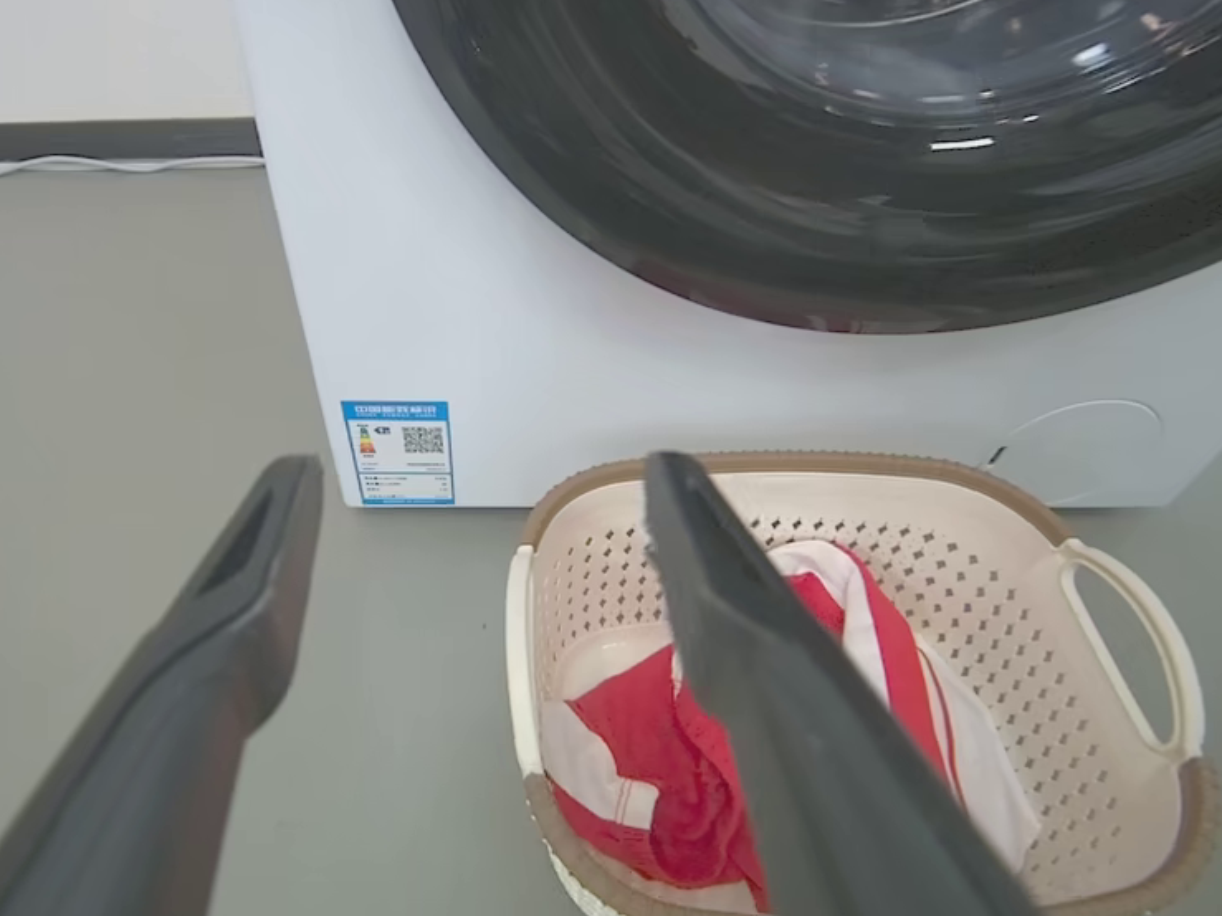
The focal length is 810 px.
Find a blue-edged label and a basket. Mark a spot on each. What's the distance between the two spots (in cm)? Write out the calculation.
Blue-edged label: at (400, 437), depth ≈ 49.9 cm
Basket: at (966, 544), depth ≈ 44.3 cm
Gap across the image ≈ 32.6 cm
Depth gap = 49.9 − 44.3 = 5.6 cm
Distance = √(gap across the image² + depth gap²) = √(32.6² + 5.6²) = 33.1 cm
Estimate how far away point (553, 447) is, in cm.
50.3
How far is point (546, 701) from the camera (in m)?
0.422
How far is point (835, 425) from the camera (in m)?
0.487
